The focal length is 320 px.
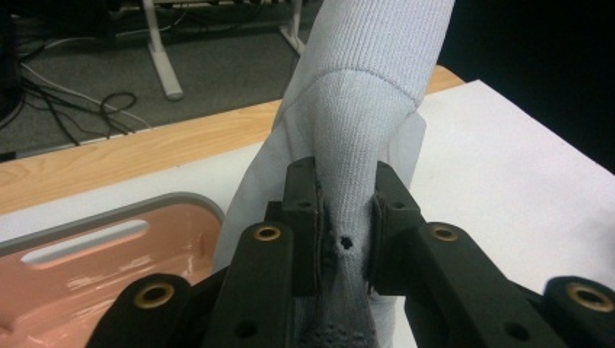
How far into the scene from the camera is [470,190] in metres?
0.432

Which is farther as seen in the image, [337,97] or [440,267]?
[337,97]

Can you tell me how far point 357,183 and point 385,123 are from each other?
2.3cm

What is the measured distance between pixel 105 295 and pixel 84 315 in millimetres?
20

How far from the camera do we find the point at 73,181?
369 millimetres

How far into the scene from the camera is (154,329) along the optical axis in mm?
51

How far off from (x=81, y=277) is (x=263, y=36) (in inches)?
71.68

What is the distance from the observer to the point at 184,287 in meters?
0.060

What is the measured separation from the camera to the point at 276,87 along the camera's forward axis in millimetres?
1551

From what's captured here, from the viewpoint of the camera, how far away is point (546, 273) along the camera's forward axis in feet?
1.198

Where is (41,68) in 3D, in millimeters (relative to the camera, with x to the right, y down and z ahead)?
(-1170, -464, 1372)

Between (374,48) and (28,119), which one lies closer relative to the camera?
(374,48)

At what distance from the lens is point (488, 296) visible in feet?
0.178

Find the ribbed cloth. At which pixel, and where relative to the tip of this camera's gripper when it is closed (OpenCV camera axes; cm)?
[363,122], offset (0.7, -2.3, -1.8)

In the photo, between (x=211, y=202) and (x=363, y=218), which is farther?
(x=211, y=202)

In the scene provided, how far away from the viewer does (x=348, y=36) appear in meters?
0.102

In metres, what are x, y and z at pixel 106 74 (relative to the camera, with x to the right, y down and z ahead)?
(-0.914, -0.454, 1.420)

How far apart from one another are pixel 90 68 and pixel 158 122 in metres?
0.486
